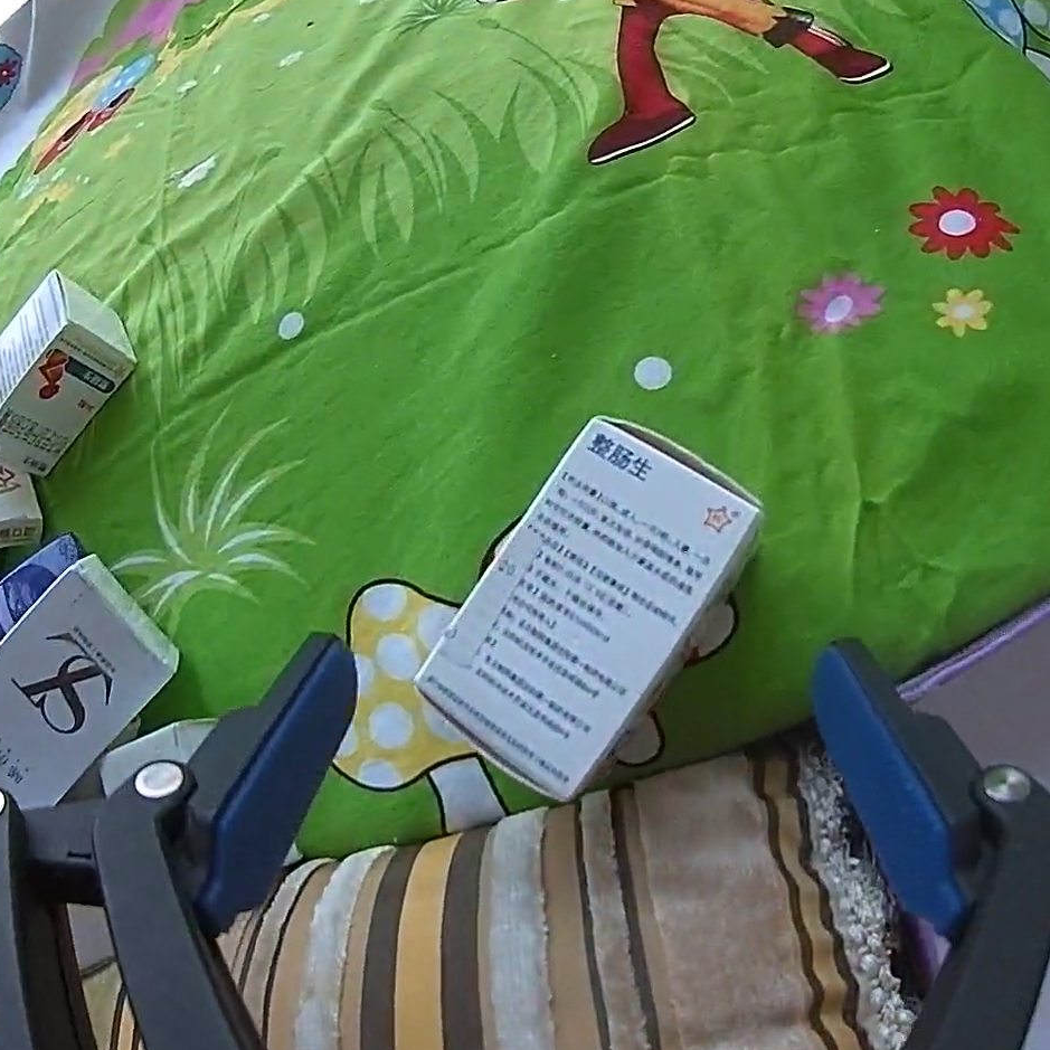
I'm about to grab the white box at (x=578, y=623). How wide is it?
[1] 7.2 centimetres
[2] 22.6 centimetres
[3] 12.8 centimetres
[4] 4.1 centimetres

4

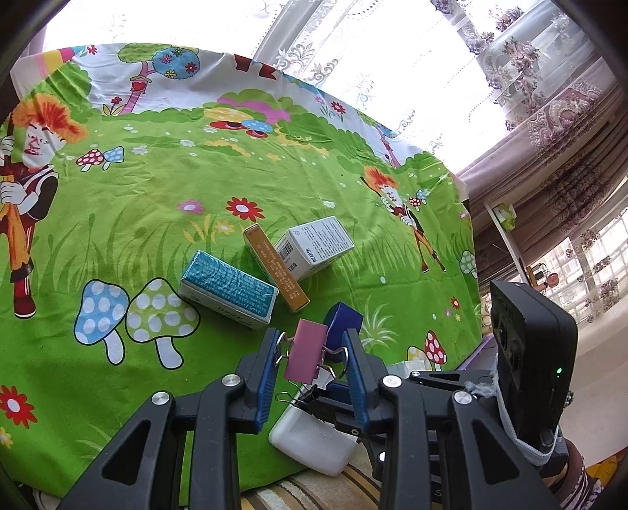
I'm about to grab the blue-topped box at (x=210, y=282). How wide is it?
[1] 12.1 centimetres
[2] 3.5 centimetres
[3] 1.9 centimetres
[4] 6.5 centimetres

2

